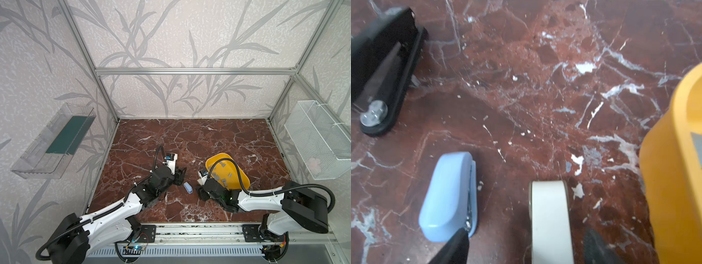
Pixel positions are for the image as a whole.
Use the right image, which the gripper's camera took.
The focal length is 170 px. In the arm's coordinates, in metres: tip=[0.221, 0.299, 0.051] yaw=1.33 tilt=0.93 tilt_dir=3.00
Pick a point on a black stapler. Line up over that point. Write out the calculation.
Black stapler: pixel (363, 72)
Where the gripper would land: (529, 234)
Offset right in the image: about -0.143 m
Offset up in the image: about 0.122 m
Image right, in the arm's axes = (cos(yaw), sin(yaw)) = (cos(1.33), sin(1.33)) = (0.238, 0.971)
Image up, in the arm's axes = (-sin(yaw), cos(yaw)) = (-0.971, 0.238)
Move = offset right * image right + offset up * image up = -0.143 * (0.238, 0.971) + 0.122 * (-0.971, 0.238) = (-0.152, -0.110) m
Target = tip + move = (0.221, 0.299) + (-0.152, -0.110) = (0.069, 0.189) m
Distance to move = sqrt((-0.152)^2 + (-0.110)^2) = 0.188 m
Lined up before moving (within 0.02 m)? 0.188 >= 0.02, so no
